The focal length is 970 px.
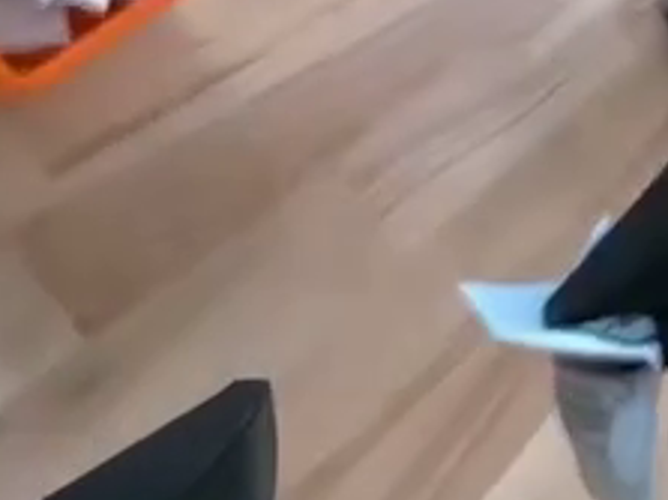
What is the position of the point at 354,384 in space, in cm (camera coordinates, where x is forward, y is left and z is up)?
(33.6, -0.8, -4.7)

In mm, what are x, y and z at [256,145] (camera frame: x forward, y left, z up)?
(338, 26, 36)

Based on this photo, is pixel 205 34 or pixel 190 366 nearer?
pixel 190 366

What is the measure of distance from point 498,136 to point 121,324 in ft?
0.612

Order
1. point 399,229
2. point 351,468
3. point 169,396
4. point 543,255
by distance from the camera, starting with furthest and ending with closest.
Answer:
1. point 543,255
2. point 399,229
3. point 351,468
4. point 169,396

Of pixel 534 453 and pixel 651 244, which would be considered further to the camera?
pixel 534 453

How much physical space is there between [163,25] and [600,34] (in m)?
0.232

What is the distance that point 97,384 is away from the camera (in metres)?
0.287

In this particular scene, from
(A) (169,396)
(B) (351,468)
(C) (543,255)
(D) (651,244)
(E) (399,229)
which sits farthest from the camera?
(C) (543,255)

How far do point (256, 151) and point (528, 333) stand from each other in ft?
0.669

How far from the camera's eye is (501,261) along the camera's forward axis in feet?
1.279

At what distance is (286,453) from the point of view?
31.4cm

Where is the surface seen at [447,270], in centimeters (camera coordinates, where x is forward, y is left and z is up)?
(37.2, -4.4, -0.8)

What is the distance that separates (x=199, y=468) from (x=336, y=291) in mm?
260

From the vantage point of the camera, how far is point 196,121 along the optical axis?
32.7cm

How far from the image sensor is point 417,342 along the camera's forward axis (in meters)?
0.356

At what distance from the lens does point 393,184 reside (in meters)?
0.368

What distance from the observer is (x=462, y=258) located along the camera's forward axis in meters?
0.377

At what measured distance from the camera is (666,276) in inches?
5.87

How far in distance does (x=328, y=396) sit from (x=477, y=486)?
7.1 cm

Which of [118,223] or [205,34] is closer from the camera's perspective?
[118,223]

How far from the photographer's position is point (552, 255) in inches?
16.00
